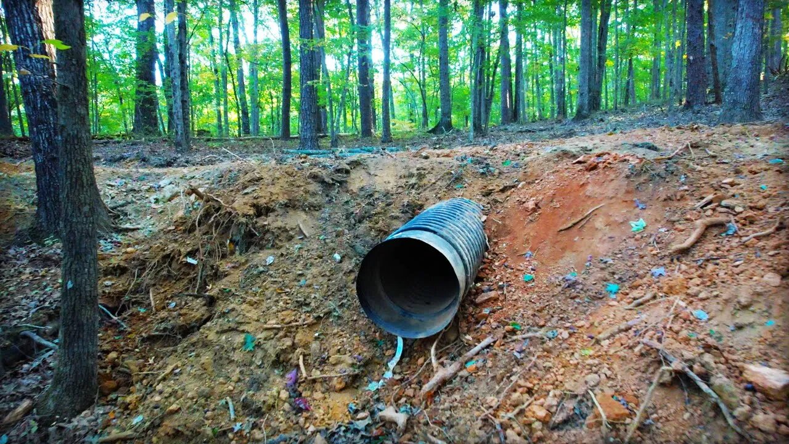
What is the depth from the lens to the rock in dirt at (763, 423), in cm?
194.2
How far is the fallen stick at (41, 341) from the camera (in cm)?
376.6
